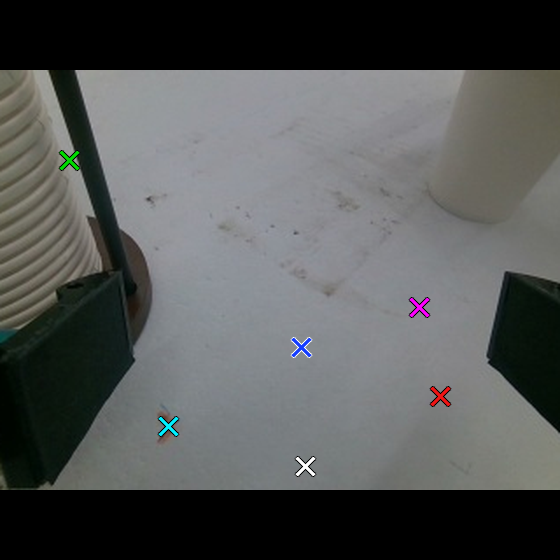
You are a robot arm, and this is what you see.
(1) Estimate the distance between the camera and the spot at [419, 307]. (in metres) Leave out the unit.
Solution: 0.181
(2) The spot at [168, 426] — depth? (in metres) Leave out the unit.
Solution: 0.133
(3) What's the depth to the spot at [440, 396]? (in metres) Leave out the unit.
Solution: 0.149
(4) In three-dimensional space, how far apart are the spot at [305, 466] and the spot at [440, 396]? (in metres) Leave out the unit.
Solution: 0.061
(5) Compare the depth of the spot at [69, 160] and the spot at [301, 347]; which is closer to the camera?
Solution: spot at [301, 347]
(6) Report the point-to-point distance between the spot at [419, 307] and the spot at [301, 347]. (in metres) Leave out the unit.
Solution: 0.062
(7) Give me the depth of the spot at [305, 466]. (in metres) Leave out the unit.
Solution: 0.127
